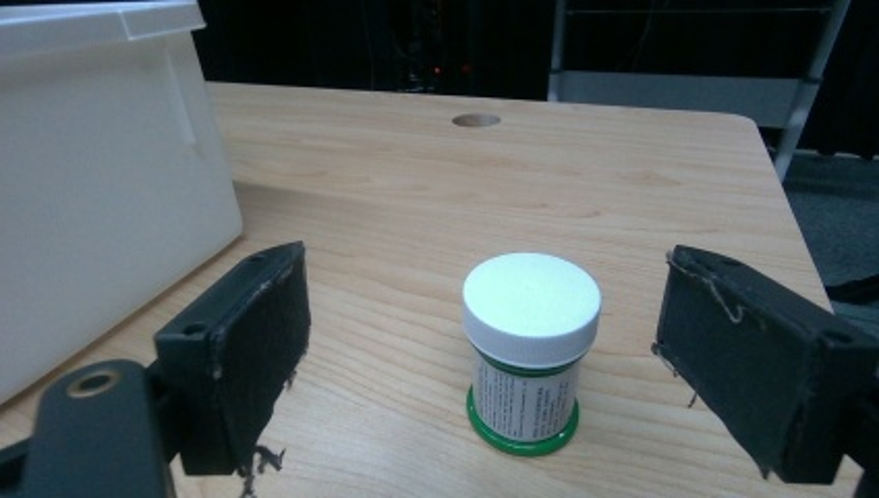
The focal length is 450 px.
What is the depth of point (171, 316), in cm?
21.3
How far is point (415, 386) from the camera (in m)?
0.174
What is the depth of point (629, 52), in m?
1.656
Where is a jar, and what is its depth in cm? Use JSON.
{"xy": [531, 347], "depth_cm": 12.0}
